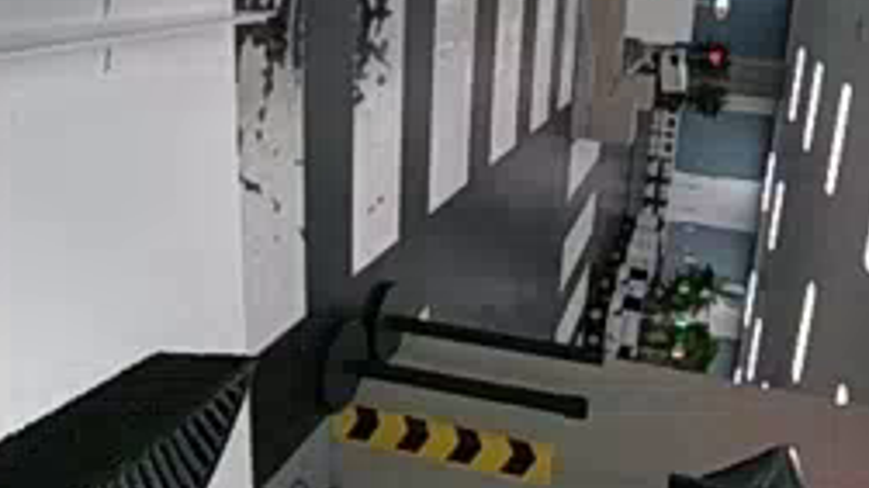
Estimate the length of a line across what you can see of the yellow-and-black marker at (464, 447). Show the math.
Physical size ≈ 77.2 cm
Opposite edges: (338, 418), (551, 467)
Size in pixels = √((551 - 338)² + (467 - 418)²) = 219 px
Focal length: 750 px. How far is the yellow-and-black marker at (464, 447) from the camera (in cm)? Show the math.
Distance = focal length × physical size / size in pixels = 750 × 77.2 / 219 = 264.4 cm
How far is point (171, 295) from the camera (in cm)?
58.8
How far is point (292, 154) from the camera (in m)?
2.19
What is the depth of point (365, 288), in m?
2.83
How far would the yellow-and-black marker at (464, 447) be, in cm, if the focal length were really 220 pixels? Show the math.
Distance = focal length × physical size / size in pixels = 220 × 77.2 / 219 = 77.6 cm
